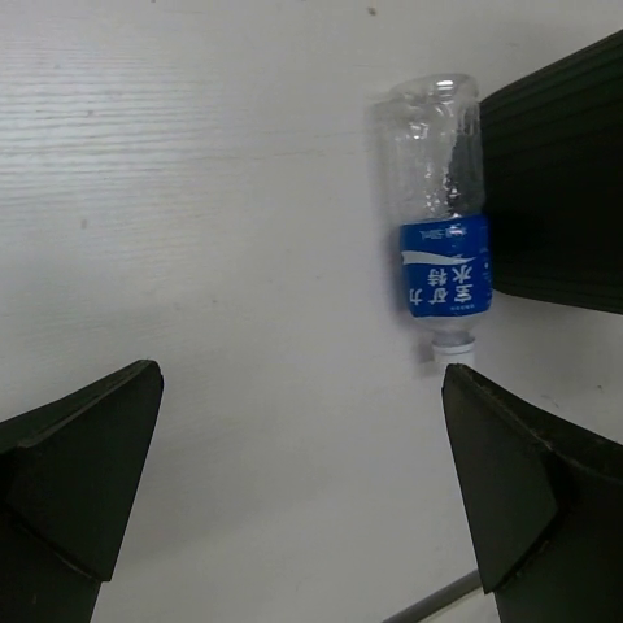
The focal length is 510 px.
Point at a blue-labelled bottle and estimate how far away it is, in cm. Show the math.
Location: (443, 247)
Endpoints: (399, 224), (484, 217)
Size in the image = sqrt((484 - 399)^2 + (224 - 217)^2) = 85 px
Real size ≈ 5.9 cm
Distance = focal length * real size / size in the image = 510 * 5.9 / 85 = 35.4 cm
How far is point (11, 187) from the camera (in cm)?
27.2
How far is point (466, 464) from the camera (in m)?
0.12
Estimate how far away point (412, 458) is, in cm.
42.2
